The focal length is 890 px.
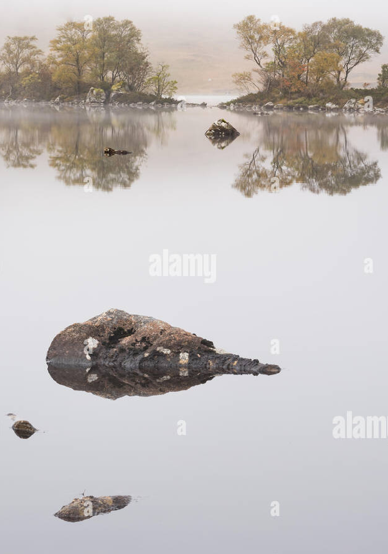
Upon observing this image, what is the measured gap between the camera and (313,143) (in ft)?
135

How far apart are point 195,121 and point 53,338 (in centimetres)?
5506

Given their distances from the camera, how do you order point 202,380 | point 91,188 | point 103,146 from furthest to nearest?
point 103,146, point 91,188, point 202,380

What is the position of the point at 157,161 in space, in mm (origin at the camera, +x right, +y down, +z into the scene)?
(-1316, -4214, 32518)

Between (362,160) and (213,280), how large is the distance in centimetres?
2035

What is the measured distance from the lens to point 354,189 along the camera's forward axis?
25036mm

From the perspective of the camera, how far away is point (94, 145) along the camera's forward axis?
38.2m

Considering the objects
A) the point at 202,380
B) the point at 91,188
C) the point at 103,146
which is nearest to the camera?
the point at 202,380

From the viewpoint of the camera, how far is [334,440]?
27.2 ft

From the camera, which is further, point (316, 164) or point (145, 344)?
point (316, 164)

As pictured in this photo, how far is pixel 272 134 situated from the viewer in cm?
4813

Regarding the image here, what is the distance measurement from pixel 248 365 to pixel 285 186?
52.1ft

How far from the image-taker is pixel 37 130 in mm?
50011

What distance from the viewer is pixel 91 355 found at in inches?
411

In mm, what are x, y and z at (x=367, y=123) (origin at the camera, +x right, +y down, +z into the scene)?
(12330, -10911, 63650)

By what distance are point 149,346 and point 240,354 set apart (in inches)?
42.5

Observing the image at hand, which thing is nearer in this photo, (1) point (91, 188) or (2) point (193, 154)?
(1) point (91, 188)

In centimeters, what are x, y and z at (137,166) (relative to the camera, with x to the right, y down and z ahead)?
(-195, -380, 3063)

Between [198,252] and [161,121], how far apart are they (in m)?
49.7

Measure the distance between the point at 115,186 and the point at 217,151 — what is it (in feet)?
41.7

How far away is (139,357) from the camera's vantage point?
10.4 metres

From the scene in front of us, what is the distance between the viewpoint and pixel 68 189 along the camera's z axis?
24498 mm

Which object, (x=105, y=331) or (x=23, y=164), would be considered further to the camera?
(x=23, y=164)
